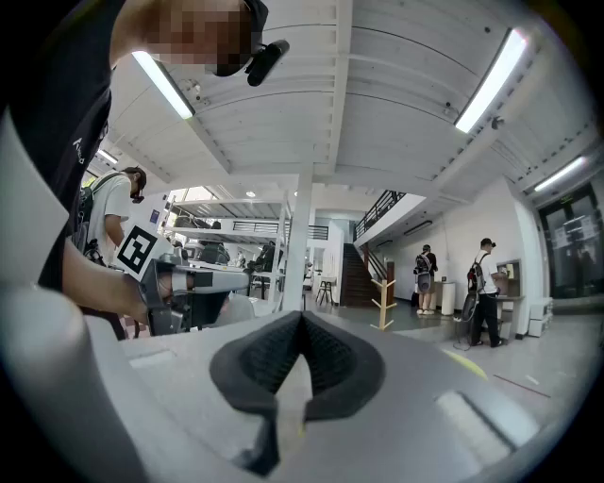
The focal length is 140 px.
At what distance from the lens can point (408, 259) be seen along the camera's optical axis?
4.632m

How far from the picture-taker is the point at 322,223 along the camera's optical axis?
27.651 ft

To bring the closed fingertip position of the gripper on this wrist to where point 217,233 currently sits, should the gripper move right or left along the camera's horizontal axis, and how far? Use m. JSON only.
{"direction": "left", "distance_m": 1.129}

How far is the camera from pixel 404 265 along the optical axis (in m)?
4.837

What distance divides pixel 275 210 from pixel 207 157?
2.031m

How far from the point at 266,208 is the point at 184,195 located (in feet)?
21.511

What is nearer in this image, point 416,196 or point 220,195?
point 416,196

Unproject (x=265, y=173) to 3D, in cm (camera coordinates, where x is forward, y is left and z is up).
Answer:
(246.8, 69.3, 124.4)

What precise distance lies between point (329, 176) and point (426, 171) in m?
1.859

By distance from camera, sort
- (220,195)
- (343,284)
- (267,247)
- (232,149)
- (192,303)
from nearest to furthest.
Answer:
(192,303)
(267,247)
(232,149)
(343,284)
(220,195)

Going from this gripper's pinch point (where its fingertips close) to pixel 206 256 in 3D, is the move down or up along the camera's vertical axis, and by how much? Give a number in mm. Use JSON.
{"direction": "down", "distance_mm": 173}

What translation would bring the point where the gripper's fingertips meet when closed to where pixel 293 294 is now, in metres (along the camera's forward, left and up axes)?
(1.839, 0.133, -0.728)

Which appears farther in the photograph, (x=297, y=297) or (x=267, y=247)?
(x=297, y=297)

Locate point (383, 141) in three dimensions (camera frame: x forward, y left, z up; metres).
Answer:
(1.729, -1.213, 1.474)

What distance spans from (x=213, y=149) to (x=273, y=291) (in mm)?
2538

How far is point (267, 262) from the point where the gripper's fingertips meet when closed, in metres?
1.465

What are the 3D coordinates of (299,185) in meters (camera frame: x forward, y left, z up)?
(2.309, 0.055, 0.918)

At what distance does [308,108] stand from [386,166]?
1664 mm

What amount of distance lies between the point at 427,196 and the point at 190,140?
15.499 feet

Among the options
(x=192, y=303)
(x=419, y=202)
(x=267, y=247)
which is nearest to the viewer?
(x=192, y=303)

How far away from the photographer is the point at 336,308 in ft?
11.490

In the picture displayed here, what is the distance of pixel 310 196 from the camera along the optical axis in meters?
2.254

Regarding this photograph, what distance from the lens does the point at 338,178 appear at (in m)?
2.364

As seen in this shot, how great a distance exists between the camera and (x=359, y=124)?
5.116 ft

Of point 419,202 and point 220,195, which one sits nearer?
point 419,202

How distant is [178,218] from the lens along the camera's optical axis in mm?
1998

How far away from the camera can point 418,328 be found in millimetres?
1861
